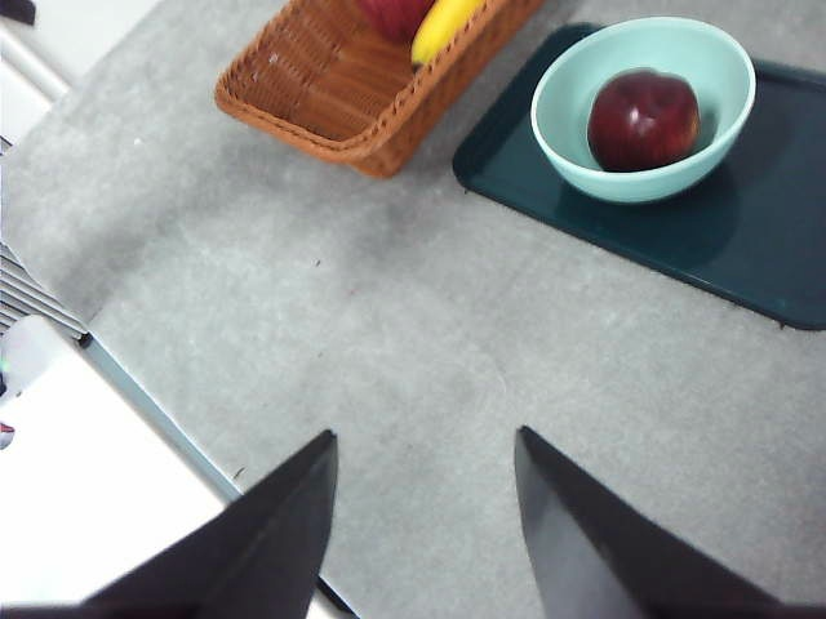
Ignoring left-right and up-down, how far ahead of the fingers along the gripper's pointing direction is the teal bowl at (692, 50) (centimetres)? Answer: About 27.0 cm.
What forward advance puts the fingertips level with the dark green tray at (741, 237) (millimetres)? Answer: Approx. 219 mm.
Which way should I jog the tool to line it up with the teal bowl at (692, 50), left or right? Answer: Easy: right.
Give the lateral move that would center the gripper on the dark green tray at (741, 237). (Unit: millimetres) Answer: 179 mm to the right or so.
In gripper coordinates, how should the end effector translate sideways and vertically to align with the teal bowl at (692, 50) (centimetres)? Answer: It's 15.7 cm to the right and 8.9 cm up.
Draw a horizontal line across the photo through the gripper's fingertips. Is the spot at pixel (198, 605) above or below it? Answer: In the photo, the spot at pixel (198, 605) is below the gripper's fingertips.
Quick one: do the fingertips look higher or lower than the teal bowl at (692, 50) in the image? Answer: In the image, the fingertips appear lower than the teal bowl at (692, 50).
